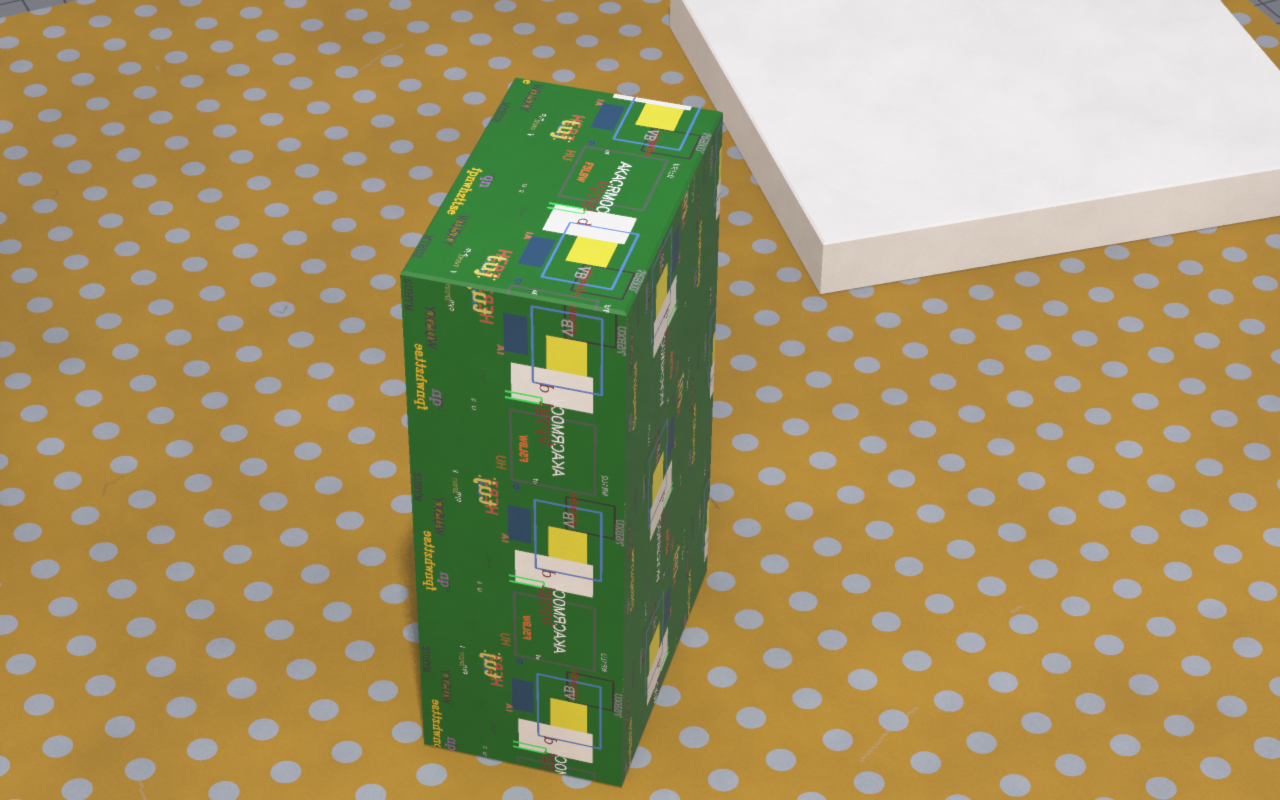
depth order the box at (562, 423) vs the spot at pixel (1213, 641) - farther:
spot at pixel (1213, 641)
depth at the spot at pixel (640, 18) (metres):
1.142
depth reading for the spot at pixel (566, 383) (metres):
0.734
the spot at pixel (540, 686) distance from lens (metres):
0.806
